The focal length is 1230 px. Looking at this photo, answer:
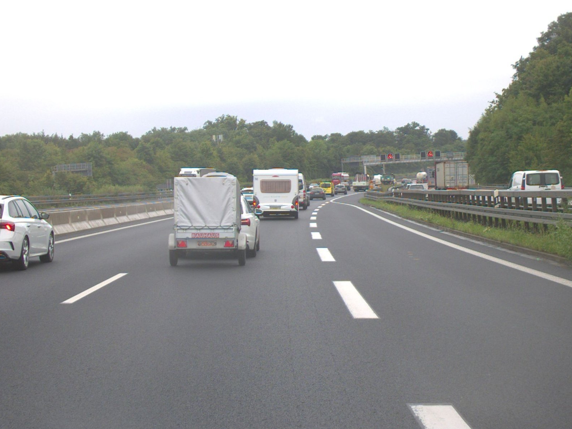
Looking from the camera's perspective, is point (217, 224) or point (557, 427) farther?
point (217, 224)

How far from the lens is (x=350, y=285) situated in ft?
64.6

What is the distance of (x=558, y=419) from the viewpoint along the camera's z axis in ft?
27.2

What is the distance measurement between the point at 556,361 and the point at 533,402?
2.08m

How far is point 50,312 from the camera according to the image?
15368 millimetres

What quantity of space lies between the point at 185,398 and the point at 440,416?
195 centimetres

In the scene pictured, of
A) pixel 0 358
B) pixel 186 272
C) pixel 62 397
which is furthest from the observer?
pixel 186 272

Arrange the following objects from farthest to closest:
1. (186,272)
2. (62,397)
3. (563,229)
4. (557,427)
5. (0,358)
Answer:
(563,229) > (186,272) > (0,358) > (62,397) > (557,427)

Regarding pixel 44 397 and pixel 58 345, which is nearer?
pixel 44 397

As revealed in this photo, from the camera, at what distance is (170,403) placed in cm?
885

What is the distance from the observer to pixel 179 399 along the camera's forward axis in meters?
9.06

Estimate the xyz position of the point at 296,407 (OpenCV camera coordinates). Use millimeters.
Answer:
(70, 1344, 8632)

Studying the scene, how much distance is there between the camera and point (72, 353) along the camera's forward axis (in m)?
11.5

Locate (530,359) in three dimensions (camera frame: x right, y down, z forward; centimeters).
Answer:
(220, 130, 1109)

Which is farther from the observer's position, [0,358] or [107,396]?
[0,358]

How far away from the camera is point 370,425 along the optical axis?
8041mm

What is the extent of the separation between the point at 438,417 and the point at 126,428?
210 cm

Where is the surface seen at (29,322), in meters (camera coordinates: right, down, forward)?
(-2.98, 1.25, 14.26)

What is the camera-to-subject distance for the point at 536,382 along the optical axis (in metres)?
9.94

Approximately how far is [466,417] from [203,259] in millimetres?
15693

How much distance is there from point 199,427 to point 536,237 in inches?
947

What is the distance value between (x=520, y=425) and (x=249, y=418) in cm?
179

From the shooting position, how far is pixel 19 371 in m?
10.4
